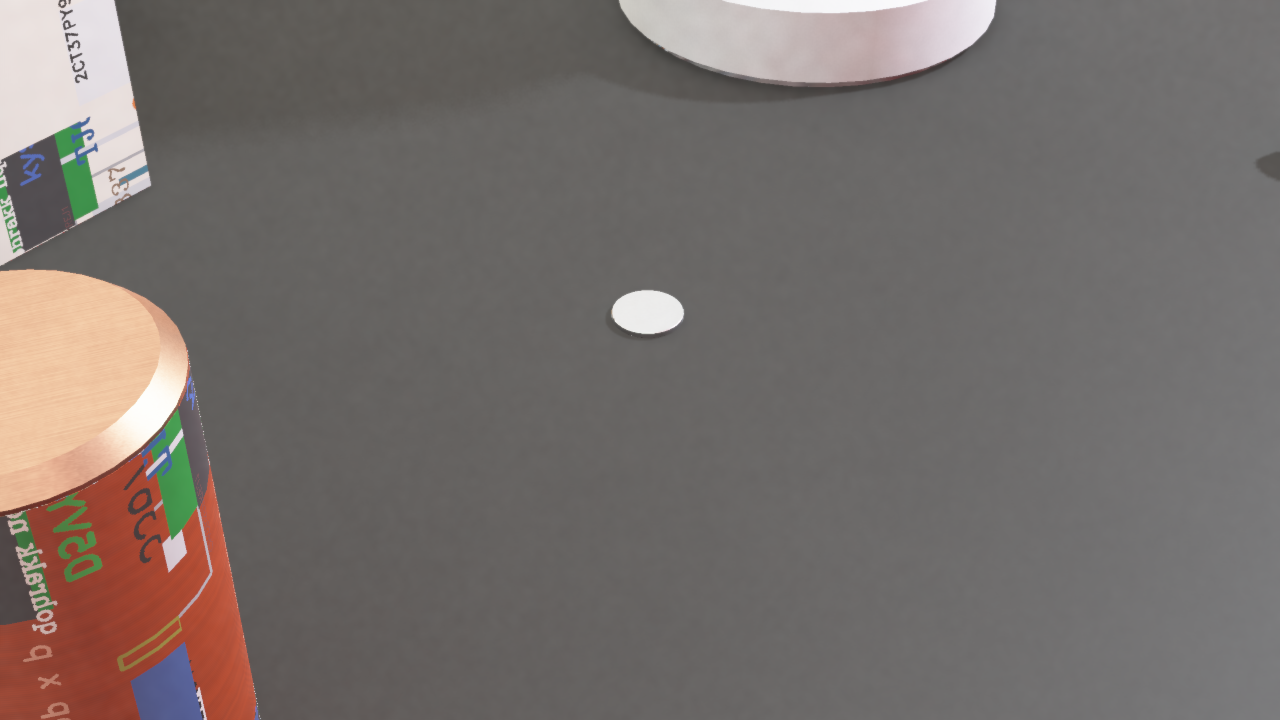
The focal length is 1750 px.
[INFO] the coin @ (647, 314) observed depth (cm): 51.1
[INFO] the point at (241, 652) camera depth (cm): 34.5
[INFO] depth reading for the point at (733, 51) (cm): 61.4
